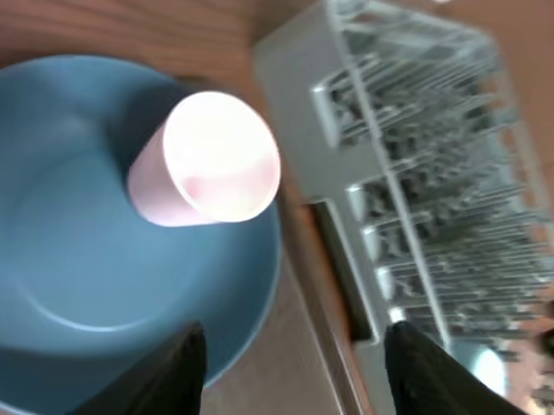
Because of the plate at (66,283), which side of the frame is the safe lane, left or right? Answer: right
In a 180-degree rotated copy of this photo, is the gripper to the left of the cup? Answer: yes
